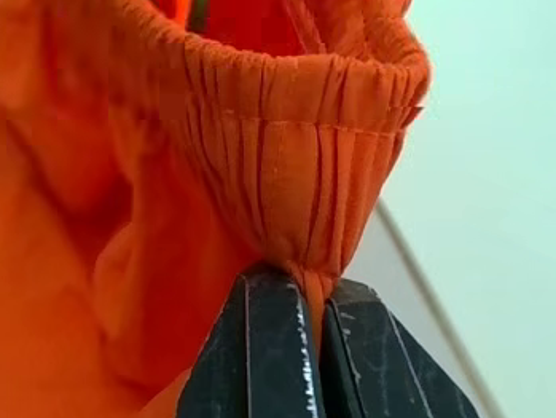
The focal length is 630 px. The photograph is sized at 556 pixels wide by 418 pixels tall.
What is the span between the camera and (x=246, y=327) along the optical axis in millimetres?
71

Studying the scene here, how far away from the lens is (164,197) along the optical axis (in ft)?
0.380

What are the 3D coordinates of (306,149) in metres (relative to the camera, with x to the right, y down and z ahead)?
(0.003, -0.007, 0.078)

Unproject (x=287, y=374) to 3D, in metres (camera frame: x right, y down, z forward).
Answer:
(0.001, 0.017, 0.065)

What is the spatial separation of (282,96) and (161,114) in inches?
0.92

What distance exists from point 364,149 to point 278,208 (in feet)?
0.043

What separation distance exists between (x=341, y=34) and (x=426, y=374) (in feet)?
0.209

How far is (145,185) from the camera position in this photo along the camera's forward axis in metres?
0.117

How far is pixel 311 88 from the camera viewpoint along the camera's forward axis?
0.247 ft

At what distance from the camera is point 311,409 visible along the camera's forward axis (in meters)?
0.062

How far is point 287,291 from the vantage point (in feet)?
0.252

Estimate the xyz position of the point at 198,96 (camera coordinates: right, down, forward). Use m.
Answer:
(-0.010, -0.014, 0.081)

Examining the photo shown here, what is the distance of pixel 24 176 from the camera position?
0.635ft

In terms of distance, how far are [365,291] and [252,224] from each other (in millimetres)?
17

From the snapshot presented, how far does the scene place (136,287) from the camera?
0.408 ft

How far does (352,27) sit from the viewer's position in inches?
4.23
